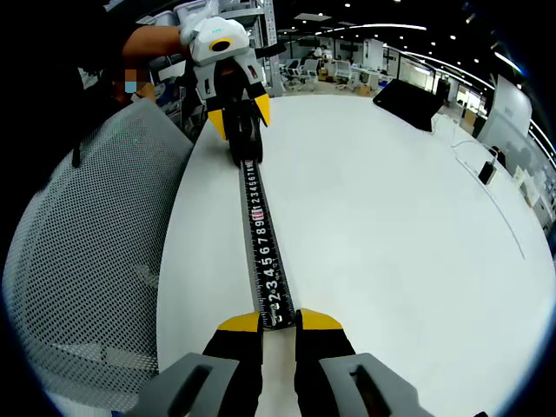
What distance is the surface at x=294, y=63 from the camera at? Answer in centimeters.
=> ~278.6 centimeters
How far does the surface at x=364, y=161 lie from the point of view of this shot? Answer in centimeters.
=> ~24.2 centimeters
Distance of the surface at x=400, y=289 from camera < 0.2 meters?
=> yes
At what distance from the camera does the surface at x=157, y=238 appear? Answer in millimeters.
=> ~206 millimeters
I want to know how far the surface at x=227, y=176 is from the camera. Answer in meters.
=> ~0.240 meters
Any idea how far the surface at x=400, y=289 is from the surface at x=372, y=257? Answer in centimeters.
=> ~4.1 centimeters
